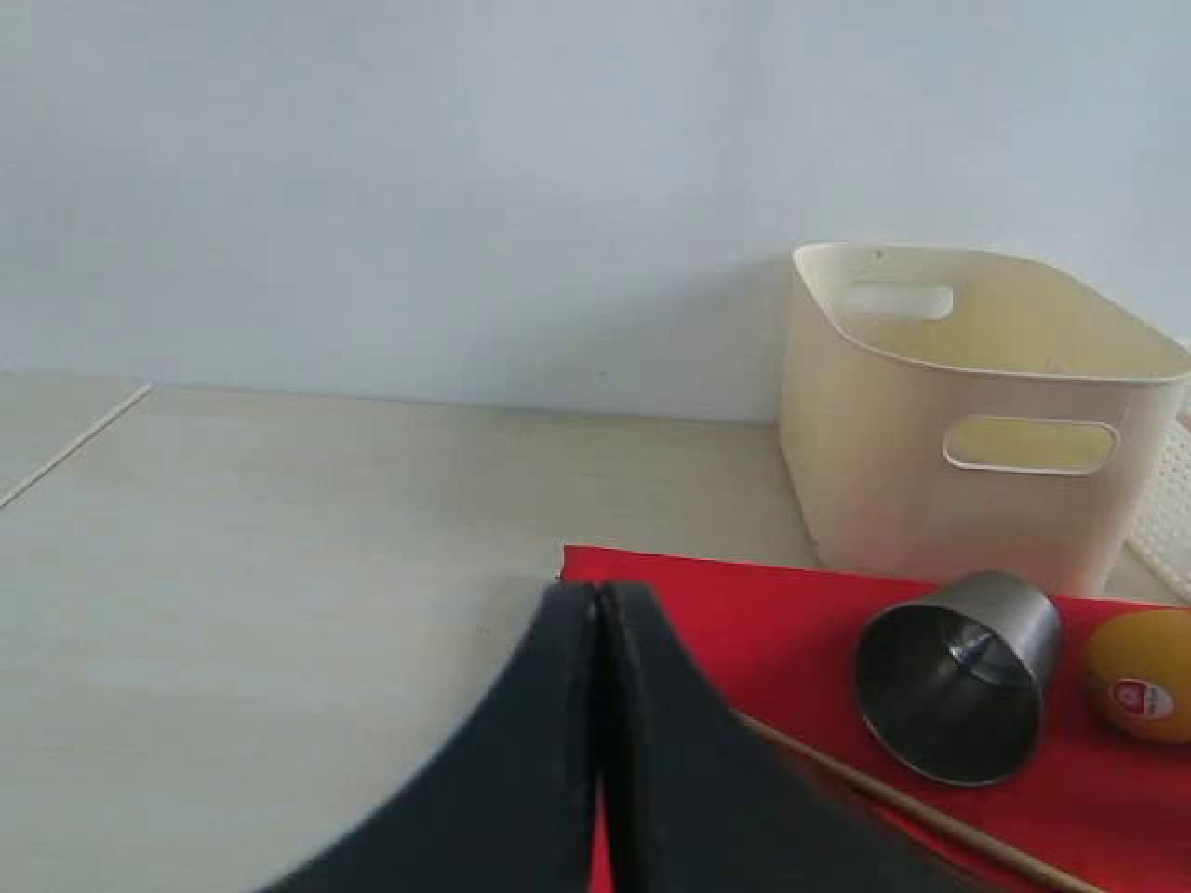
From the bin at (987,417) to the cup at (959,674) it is 5 in.
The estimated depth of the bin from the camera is 17 in.
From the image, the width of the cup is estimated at 3 in.
